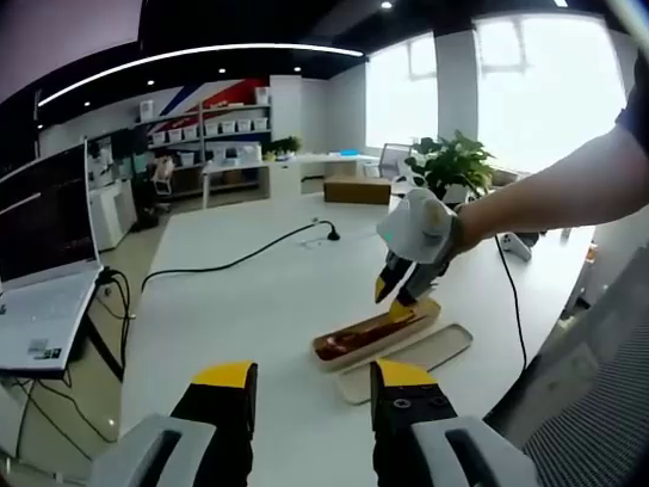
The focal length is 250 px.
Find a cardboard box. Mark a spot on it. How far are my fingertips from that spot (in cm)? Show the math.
Where the fingertips would meet: at (317, 344), depth ≈ 12.4 cm
Cardboard box: at (340, 190), depth ≈ 111.5 cm
Forward = object depth − fingertip depth = 111.5 − 12.4 = 99.1 cm
Right of the fingertips ≈ 8.2 cm
Down from the fingertips ≈ -30.4 cm
Straight-line distance = √(forward² + right² + down²) = √(99.1² + 8.2² + (-30.4)²) = 104.0 cm
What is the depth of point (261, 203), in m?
1.158
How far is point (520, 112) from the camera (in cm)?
177.0
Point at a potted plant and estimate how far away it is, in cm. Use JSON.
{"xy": [446, 164], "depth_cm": 96.6}
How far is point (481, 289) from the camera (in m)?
0.487
